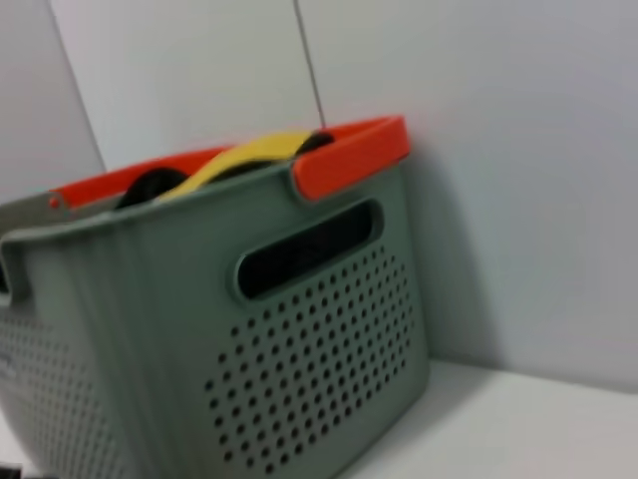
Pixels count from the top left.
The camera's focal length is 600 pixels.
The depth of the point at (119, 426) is two hundred eighty millimetres.
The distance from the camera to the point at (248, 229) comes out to three hundred one millimetres.
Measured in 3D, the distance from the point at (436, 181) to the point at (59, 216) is three hundred thirty-two millimetres.
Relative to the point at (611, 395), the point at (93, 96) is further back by three hundred three millimetres.
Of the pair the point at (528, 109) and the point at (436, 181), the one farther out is the point at (436, 181).
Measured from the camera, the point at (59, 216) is five hundred twenty-nine millimetres away.
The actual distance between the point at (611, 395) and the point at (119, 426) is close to two hundred seventy-seven millimetres.
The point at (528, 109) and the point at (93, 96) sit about five hundred millimetres from each other.
